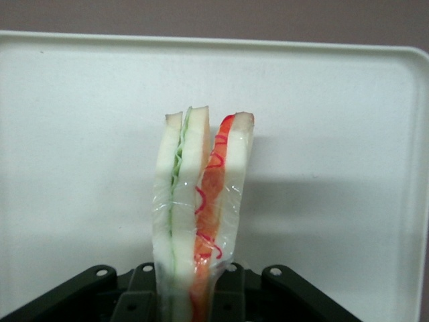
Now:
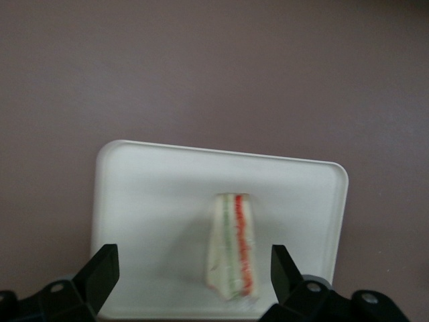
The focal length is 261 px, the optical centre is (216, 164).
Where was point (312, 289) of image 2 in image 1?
on the gripper
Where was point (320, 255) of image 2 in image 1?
[393, 233]
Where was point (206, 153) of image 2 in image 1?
[160, 52]
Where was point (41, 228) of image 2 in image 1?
out of view
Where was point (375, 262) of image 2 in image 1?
out of view
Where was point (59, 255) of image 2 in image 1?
out of view
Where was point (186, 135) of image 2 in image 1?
[120, 21]
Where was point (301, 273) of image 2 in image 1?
[361, 267]
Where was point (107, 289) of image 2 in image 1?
on the gripper
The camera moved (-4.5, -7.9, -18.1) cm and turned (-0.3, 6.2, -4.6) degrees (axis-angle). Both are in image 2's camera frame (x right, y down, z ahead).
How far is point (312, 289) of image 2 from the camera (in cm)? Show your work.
Match in image 1: it moves with the camera, so can't triangulate
Depth ~ 10.1 cm
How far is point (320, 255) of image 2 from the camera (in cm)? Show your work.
Match in image 1: (393, 233)
Lens distortion: small
With the camera's turn undone = (393, 233) rotated by (0.3, -6.2, 4.6) degrees = (349, 239)
Parallax in x = 349 - 320 = 29 px
Pixels from centre = 349 - 216 = 133 px
Depth = (focal length * move right - pixels from centre * move ahead) / parallax = (261 * (-4.5) - 133 * (-18.1)) / 29 = (-1174.5 - (-2407.3)) / 29 = 1232.8 / 29 = 42.5 cm
